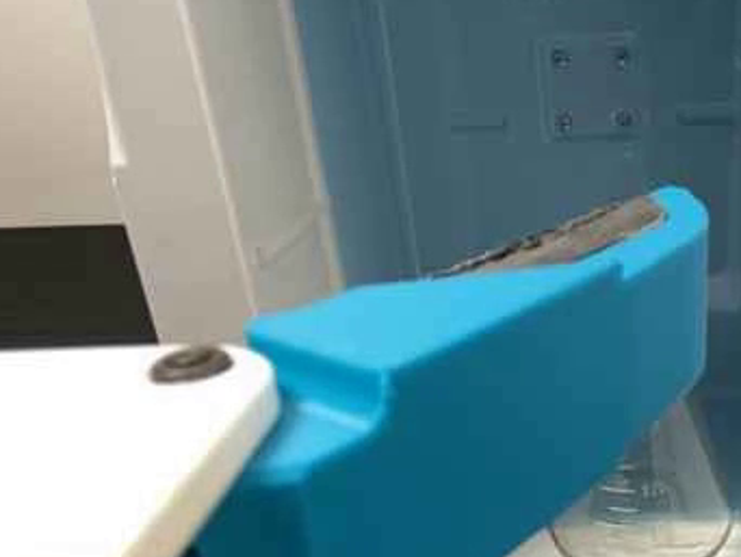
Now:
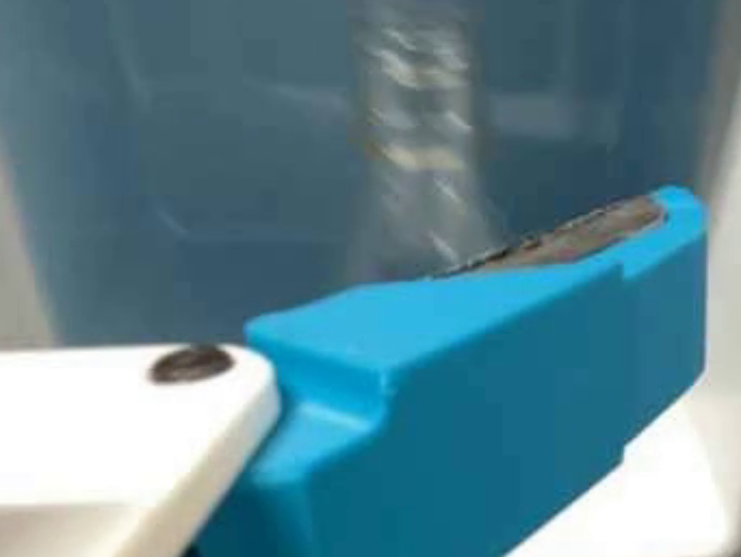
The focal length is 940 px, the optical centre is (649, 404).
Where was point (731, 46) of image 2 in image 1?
out of view
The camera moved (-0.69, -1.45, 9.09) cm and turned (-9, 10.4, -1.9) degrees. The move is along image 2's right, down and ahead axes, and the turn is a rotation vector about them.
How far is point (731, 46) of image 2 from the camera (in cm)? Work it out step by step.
In image 1: out of view, so can't triangulate
Depth by eye ≈ 27.1 cm
